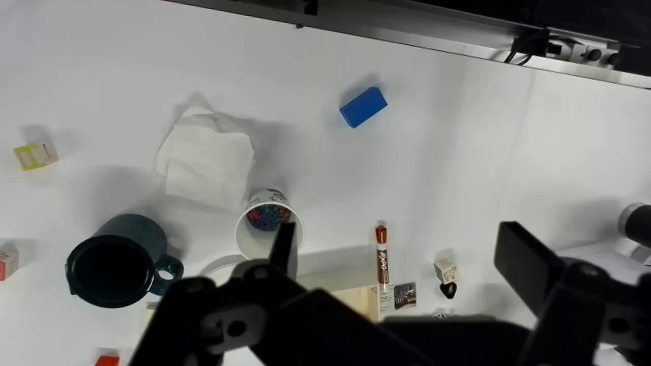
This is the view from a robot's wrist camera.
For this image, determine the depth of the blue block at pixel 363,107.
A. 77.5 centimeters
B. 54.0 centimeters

B

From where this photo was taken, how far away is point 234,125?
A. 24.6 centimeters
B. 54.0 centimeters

B

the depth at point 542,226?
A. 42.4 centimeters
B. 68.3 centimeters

B

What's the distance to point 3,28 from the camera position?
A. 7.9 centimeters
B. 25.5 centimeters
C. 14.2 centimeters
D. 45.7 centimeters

D

